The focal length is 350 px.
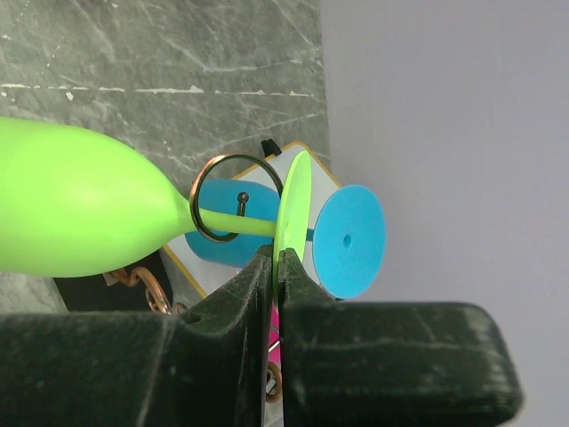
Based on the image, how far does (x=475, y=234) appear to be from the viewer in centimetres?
53.1

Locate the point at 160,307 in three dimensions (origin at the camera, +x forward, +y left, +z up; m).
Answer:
(0.308, 0.116, -0.085)

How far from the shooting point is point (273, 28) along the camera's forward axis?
592mm

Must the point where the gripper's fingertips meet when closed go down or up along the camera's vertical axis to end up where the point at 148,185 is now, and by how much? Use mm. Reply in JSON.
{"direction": "up", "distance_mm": 29}

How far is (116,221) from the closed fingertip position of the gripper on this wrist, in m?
0.075

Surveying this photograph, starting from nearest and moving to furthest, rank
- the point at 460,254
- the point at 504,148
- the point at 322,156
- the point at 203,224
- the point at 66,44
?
1. the point at 203,224
2. the point at 66,44
3. the point at 504,148
4. the point at 460,254
5. the point at 322,156

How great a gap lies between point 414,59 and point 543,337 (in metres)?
0.451

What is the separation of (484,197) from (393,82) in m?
0.238

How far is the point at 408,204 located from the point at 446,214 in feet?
0.224

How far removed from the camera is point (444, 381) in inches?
1.17

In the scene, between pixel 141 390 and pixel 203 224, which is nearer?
pixel 141 390

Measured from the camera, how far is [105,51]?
1.392 ft

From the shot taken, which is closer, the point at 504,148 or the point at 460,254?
the point at 504,148

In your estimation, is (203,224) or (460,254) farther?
(460,254)

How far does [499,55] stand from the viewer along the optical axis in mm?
465

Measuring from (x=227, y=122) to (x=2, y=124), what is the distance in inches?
15.99

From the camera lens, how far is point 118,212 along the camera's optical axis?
0.153 metres

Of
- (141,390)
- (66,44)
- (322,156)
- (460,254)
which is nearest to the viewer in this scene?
(141,390)

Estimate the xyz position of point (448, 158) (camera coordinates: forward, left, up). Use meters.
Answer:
(0.541, -0.244, 0.081)

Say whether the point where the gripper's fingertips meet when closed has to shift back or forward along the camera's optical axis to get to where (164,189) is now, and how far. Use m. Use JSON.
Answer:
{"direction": "forward", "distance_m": 0.019}

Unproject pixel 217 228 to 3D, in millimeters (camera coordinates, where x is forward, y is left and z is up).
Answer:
(164, 35, -8)

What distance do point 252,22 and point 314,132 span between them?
220mm

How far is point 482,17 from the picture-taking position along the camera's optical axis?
0.471 meters

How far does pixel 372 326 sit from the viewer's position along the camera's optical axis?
33 mm

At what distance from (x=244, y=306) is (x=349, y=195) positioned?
6.04 inches

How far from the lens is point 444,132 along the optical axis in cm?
53.7

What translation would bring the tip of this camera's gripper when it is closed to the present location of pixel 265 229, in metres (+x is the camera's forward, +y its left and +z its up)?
(0.010, 0.009, 0.009)
